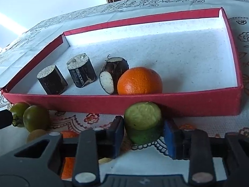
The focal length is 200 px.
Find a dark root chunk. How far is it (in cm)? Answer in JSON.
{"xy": [114, 73], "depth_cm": 20.7}
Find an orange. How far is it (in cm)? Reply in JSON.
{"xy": [140, 81], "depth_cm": 17.9}
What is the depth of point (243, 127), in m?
0.150
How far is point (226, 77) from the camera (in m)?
0.205
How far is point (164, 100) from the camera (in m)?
0.166
